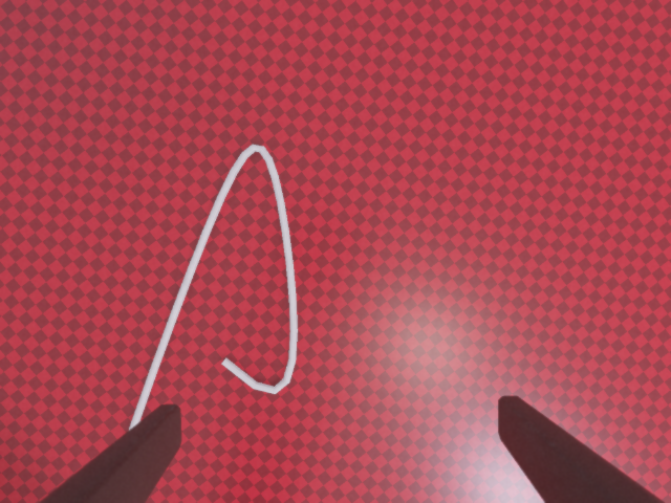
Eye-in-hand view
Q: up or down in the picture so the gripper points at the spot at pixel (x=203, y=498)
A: down
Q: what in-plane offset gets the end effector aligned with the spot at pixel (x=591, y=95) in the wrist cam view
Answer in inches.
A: right by 7.6, up by 5.8
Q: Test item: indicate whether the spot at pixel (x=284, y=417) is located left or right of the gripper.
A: left
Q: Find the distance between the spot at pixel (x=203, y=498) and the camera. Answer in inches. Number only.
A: 14.2
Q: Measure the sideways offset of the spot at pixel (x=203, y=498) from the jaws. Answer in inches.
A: left by 4.0
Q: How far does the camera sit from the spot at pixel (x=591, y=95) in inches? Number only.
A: 14.1
